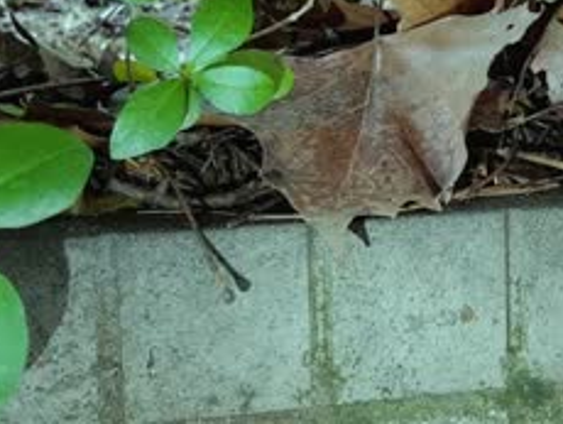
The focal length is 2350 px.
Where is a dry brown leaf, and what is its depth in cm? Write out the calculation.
Position in the image: (383, 118)
Edge pixels: (280, 189), (534, 13)
Size in pixels = √((534 − 280)² + (189 − 13)²) = 309 px
Actual size ≈ 10.7 cm
Depth = focal length × actual size ÷ size in pixels = 2350 × 10.7 ÷ 309 = 81.4 cm
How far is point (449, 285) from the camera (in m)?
0.827
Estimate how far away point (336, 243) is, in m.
0.804
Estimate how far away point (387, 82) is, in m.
0.820
